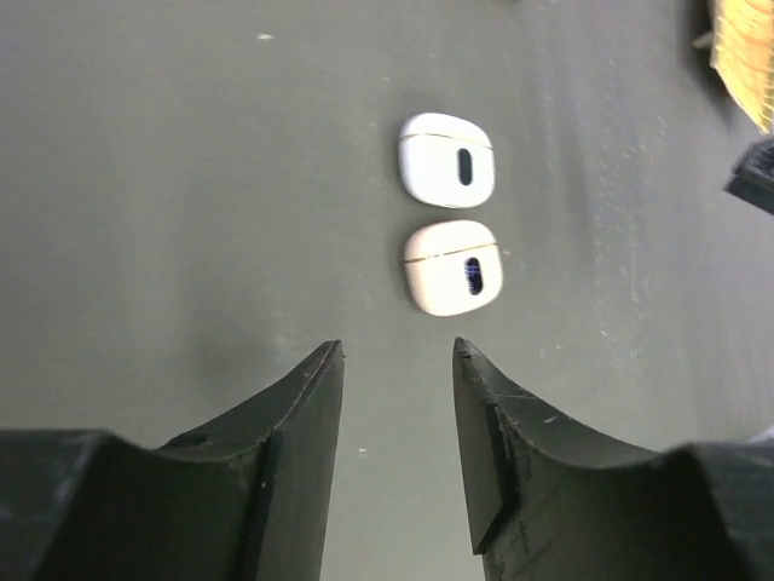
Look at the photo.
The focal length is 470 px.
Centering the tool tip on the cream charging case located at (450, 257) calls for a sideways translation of 2.5 cm right.
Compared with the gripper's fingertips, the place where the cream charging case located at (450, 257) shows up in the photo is higher.
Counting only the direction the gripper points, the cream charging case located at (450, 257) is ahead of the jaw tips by 7.3 cm.
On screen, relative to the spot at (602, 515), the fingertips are higher.
